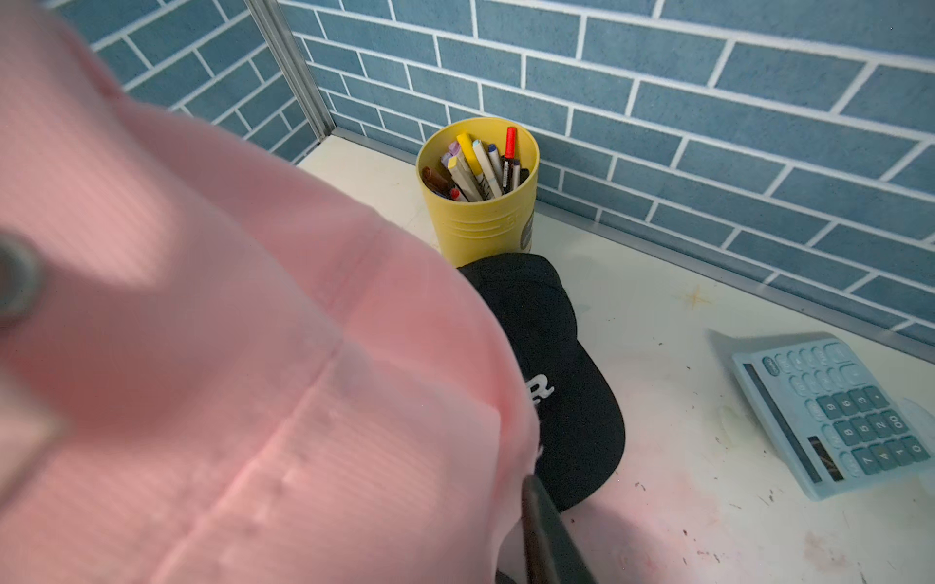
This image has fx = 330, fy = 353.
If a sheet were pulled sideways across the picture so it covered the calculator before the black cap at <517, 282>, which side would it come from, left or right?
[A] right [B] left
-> A
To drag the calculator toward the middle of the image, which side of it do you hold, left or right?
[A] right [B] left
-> B
